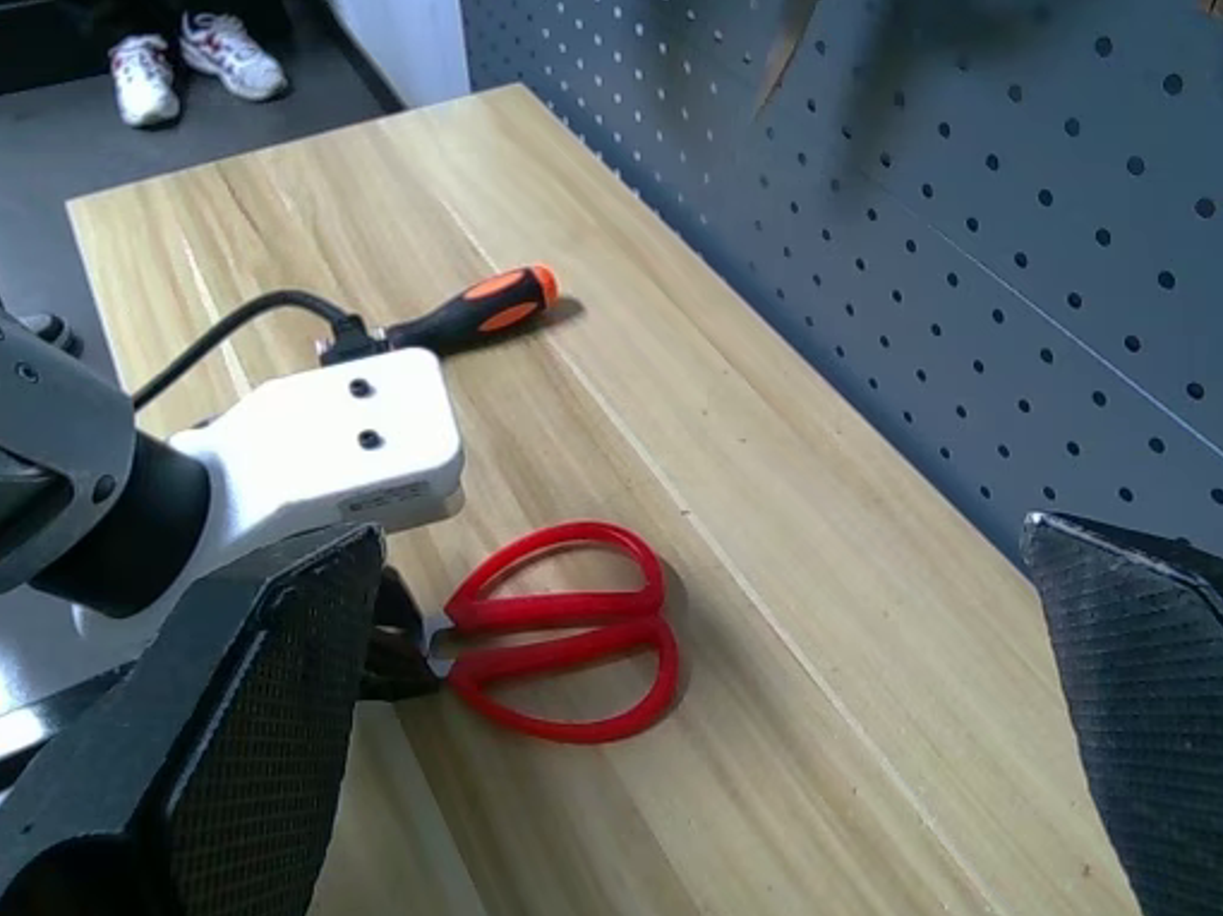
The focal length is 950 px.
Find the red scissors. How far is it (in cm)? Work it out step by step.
Location: (617, 622)
Opposite edges: (430, 664), (663, 617)
Size in pixels = √((663 - 430)² + (664 - 617)²) = 238 px
Real size ≈ 8.8 cm
Distance = focal length × real size / size in pixels = 950 × 8.8 / 238 = 35.1 cm
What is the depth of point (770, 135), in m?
0.442
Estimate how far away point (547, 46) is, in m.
0.623
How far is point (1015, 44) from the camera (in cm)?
29.6
